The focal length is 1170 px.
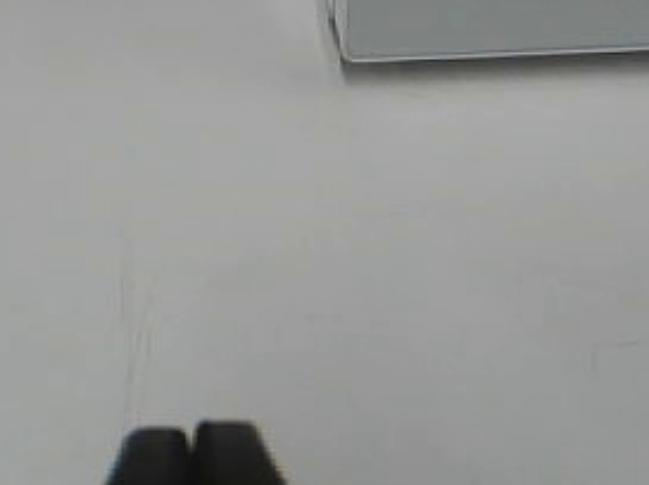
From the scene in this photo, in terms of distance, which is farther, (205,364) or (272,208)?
(272,208)

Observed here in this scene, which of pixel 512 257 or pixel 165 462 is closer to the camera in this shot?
pixel 165 462

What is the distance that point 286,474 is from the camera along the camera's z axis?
39.7 centimetres

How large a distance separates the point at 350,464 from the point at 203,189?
142 mm

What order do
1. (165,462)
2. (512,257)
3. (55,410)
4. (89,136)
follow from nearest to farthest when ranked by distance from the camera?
(165,462) < (55,410) < (512,257) < (89,136)

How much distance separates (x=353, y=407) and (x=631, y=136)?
0.183m

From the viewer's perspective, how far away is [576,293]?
17.89 inches

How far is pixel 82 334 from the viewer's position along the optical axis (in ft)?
1.423

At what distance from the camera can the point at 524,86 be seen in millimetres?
531

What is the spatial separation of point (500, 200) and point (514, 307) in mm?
54

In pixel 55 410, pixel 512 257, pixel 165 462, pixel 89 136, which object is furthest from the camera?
pixel 89 136

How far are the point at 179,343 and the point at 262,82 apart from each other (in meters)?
0.151

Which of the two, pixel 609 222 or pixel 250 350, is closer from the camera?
pixel 250 350

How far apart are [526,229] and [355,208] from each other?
67 millimetres

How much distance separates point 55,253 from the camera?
46.0 cm

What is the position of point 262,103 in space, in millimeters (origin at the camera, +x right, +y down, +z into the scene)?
(-28, -62, 522)

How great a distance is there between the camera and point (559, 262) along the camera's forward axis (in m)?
0.464

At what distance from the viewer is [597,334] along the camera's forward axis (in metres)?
0.442

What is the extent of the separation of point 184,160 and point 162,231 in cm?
4.1

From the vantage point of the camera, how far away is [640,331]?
0.443 m

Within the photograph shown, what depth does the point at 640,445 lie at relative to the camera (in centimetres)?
41.2

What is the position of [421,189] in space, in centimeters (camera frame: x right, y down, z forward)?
(4.0, -2.2, 48.8)

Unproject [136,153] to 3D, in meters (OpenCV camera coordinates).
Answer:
(-0.081, -0.038, 0.499)
